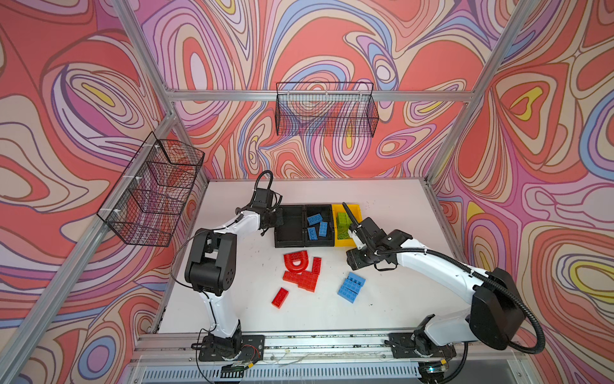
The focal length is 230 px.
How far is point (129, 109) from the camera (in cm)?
74.9
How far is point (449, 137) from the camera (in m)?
1.082
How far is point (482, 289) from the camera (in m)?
0.435
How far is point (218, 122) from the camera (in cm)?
103.0
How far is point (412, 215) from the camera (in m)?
1.089
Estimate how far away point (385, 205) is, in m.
1.142
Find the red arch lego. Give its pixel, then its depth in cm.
(302, 256), 94.4 cm
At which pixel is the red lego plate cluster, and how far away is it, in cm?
(308, 280), 87.7 cm
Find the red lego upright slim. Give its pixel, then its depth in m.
(316, 264), 0.922 m
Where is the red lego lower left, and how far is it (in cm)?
(278, 301), 83.0 cm
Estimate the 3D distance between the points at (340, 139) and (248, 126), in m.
0.430
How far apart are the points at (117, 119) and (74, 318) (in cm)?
54.3
